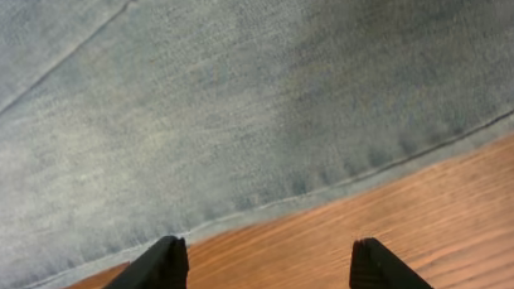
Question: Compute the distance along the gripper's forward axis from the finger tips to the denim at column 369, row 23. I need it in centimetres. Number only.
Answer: 12.0

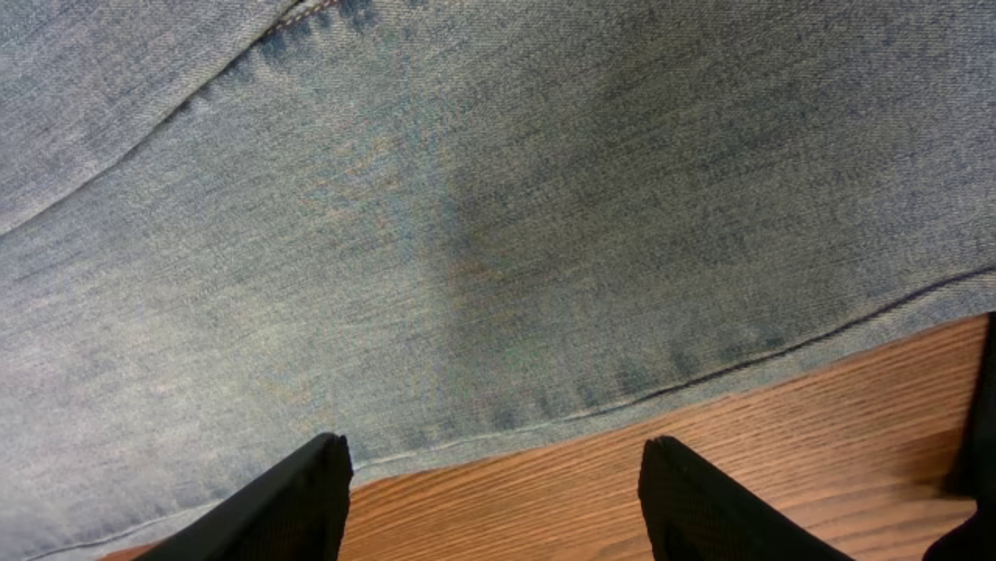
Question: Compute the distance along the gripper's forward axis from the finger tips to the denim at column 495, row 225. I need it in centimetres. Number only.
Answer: 6.7

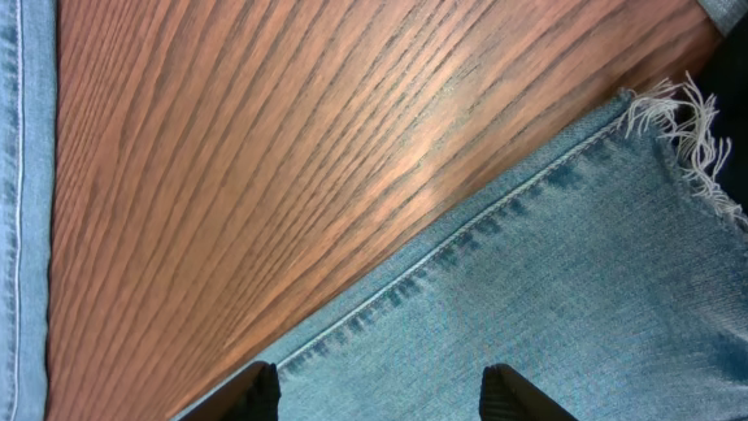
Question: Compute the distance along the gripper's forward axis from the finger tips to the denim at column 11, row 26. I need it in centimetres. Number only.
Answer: 17.1

